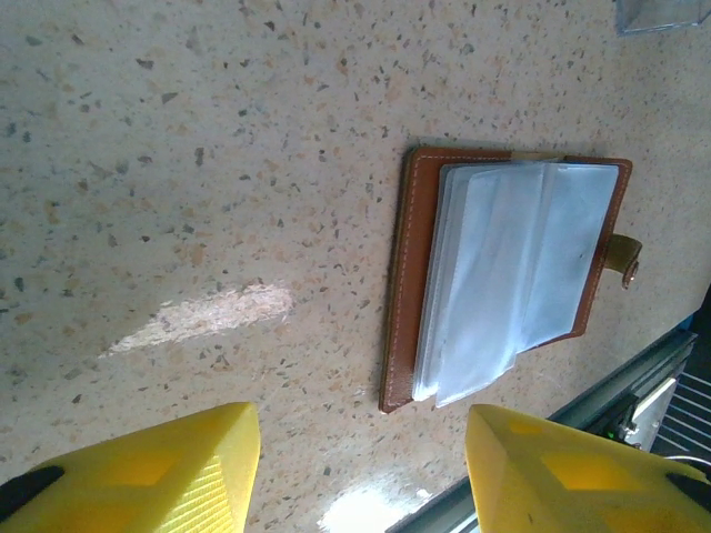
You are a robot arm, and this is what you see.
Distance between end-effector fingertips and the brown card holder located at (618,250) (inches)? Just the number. 8.2
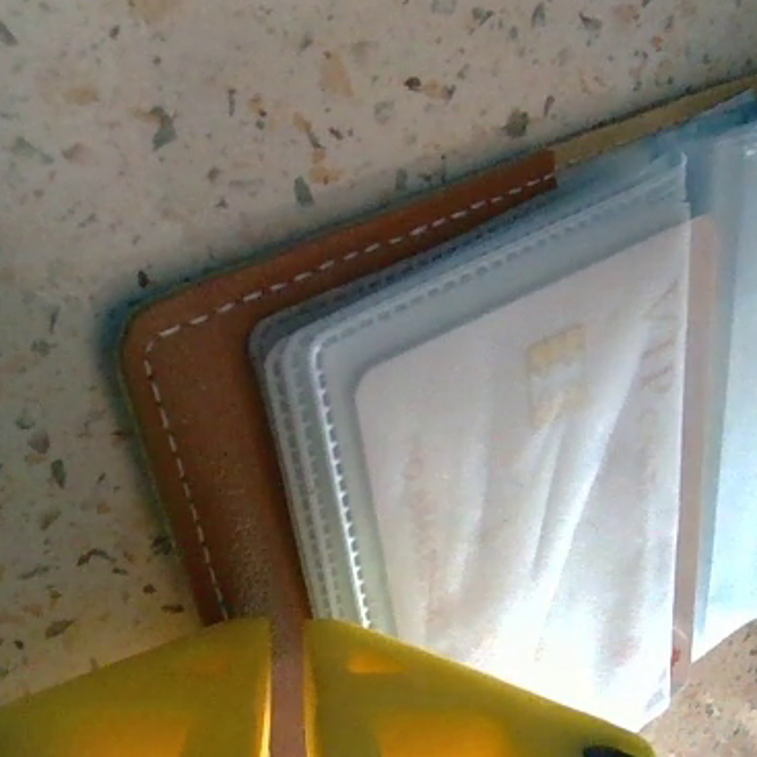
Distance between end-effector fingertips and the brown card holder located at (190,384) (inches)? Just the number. 1.4
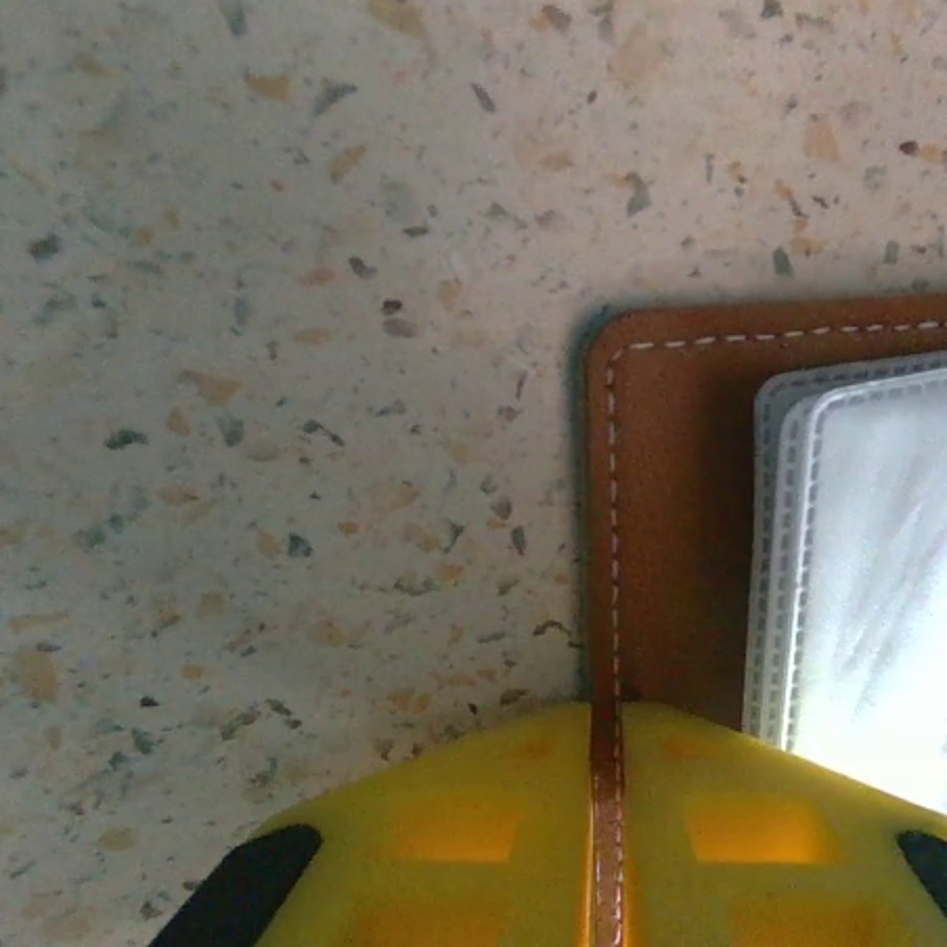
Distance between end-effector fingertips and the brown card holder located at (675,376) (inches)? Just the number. 1.7
